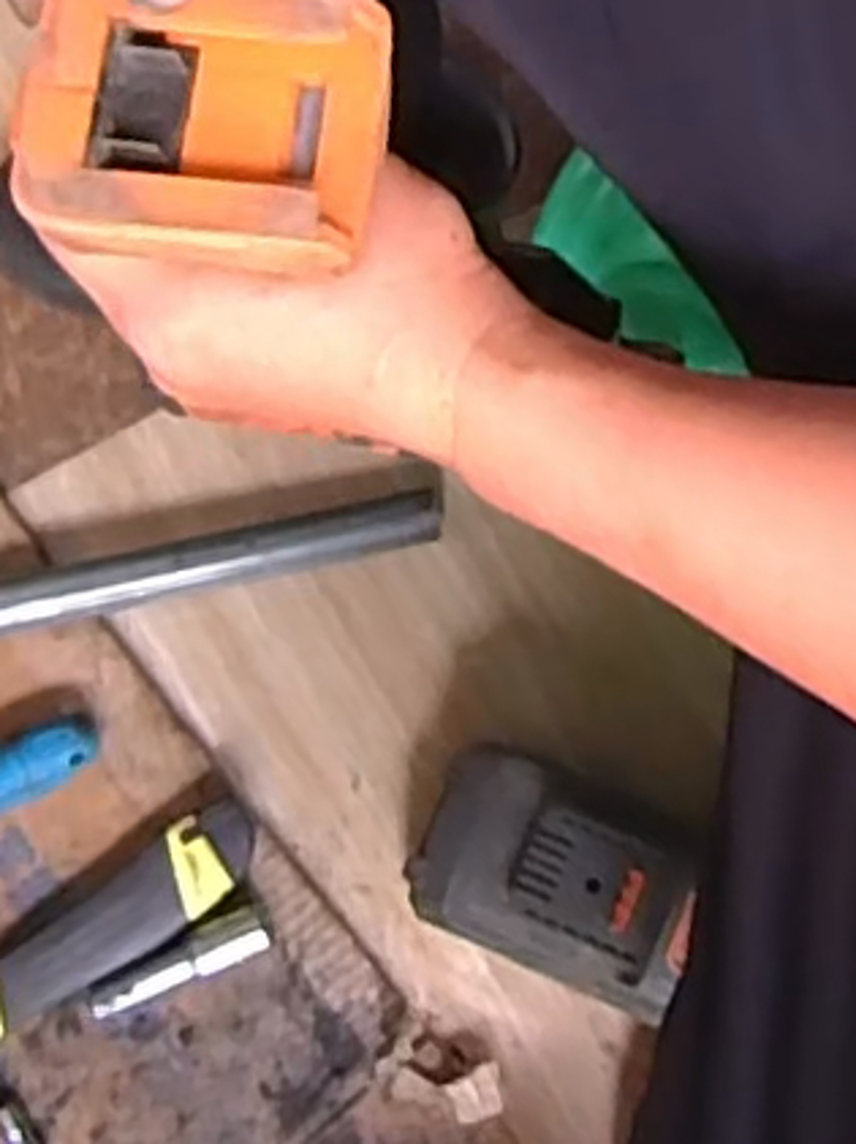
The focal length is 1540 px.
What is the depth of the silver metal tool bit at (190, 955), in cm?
64.0
